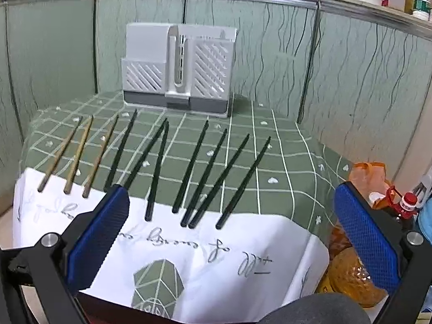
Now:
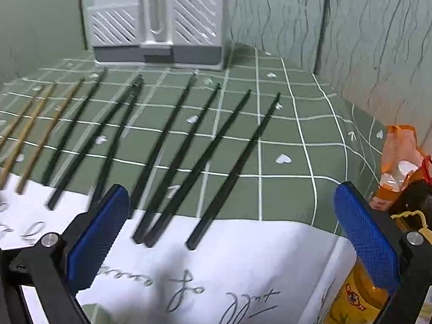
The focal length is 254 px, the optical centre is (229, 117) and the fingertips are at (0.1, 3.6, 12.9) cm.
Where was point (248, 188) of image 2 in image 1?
[250, 196]
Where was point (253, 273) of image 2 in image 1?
[257, 240]
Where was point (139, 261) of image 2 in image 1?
[188, 235]
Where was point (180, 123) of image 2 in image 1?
[201, 155]
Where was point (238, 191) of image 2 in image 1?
[244, 198]
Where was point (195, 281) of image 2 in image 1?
[223, 245]
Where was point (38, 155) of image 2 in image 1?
[95, 171]
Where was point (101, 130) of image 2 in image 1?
[144, 157]
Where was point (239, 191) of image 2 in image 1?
[245, 198]
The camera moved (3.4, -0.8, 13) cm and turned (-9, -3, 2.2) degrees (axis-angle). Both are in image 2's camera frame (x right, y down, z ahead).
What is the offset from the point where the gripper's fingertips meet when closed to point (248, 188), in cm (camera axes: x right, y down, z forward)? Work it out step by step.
In image 1: (250, 196)
Lens distortion: too large to triangulate
Estimated depth ≈ 21.1 cm
Right of the camera = (x − centre x) × depth ÷ focal length = (248 − 229) × 21.1 ÷ 254 = 1.6 cm
Down from the camera = (y − centre y) × depth ÷ focal length = (188 − 117) × 21.1 ÷ 254 = 5.9 cm
From the fingertips = (right, down, depth) − fingertips = (1.6, 5.9, 21.1) − (0.1, 3.6, 12.9) = (1.5, 2.3, 8.2) cm
If I closed now, would that point be between the fingertips? no
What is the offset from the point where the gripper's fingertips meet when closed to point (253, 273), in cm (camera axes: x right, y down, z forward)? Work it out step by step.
In image 1: (257, 240)
Lens distortion: large, but it mostly cancels out here
Corrected for the turn = (257, 240) rotated by (9, 3, -2.2) degrees = (272, 193)
Shift in y = 193 − 273 = -80 px
Pixels from centre = 193 − 117 = 76 px
Depth = (focal length × move down − pixels from centre × move ahead) ÷ shift = (254 × (-0.8) − 76 × 13) ÷ (-80) = (-203.2 − 988) ÷ (-80) = -1191.2 ÷ (-80) = 14.9 cm
Right of the camera ≈ 1.6 cm
Down from the camera ≈ 10.6 cm
From the fingertips = (right, down, depth) − fingertips = (1.6, 10.6, 14.9) − (0.1, 3.6, 12.9) = (1.5, 7.0, 2.0) cm
If I closed now, would that point be between the fingertips? no
